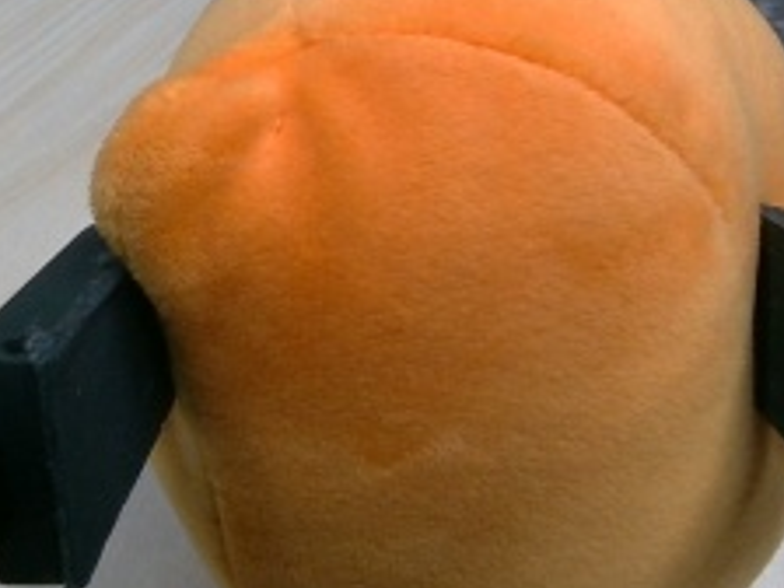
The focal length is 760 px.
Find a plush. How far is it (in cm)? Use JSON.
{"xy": [456, 253], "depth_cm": 7.0}
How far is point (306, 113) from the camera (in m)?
0.072
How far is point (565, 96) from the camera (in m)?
0.071
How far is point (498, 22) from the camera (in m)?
0.072
